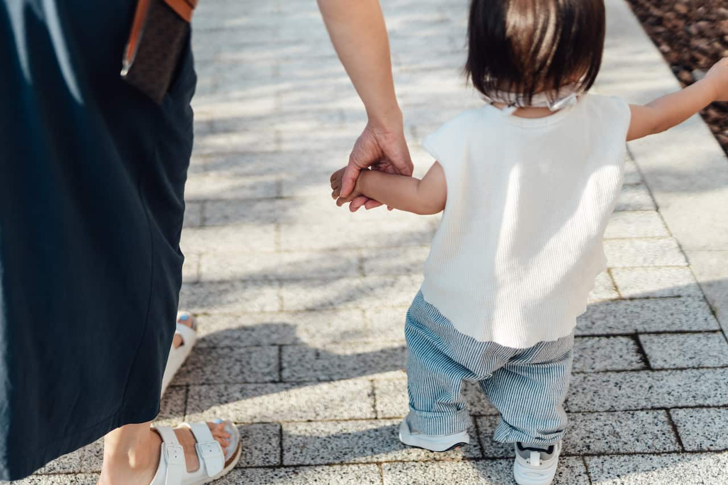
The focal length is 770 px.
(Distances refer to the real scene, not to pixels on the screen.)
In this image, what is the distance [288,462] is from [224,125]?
6.91 ft

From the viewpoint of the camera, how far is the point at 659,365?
2463 millimetres

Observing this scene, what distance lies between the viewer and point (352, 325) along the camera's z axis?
106 inches

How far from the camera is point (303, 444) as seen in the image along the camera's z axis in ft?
7.47

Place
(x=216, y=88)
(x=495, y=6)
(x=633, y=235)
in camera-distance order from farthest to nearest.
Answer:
1. (x=216, y=88)
2. (x=633, y=235)
3. (x=495, y=6)

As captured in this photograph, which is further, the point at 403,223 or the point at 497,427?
the point at 403,223

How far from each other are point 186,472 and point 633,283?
65.8 inches

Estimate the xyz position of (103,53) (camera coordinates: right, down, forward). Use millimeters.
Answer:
(-457, -332, 1354)

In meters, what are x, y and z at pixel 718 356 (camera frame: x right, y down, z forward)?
(1.14, 0.37, 2.47)

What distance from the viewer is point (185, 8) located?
136 centimetres

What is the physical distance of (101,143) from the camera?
54.7 inches

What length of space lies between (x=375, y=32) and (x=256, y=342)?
1.26 metres

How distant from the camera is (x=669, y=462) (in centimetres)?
216

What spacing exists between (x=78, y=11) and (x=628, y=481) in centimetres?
180

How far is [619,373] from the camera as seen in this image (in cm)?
245

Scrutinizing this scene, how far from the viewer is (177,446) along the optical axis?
83.9 inches

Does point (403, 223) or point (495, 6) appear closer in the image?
point (495, 6)

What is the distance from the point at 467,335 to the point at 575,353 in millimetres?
738

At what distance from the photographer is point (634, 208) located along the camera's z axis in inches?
123

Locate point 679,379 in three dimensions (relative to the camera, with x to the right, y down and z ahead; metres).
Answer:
(0.99, 0.43, 2.41)

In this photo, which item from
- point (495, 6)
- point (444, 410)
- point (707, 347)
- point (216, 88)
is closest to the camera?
point (495, 6)

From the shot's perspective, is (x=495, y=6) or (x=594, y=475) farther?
(x=594, y=475)

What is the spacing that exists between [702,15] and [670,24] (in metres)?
0.18
